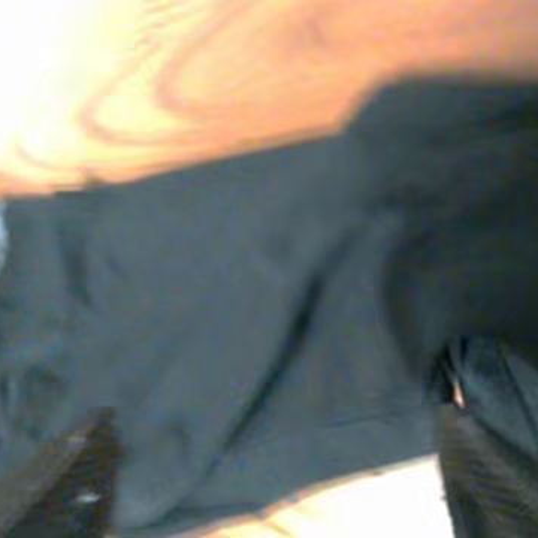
forward gap from the gripper tips along the tool axis to the long black garment at 250,298:
13.7 cm.
the long black garment at 250,298 sideways correction:
Left 1.2 cm.
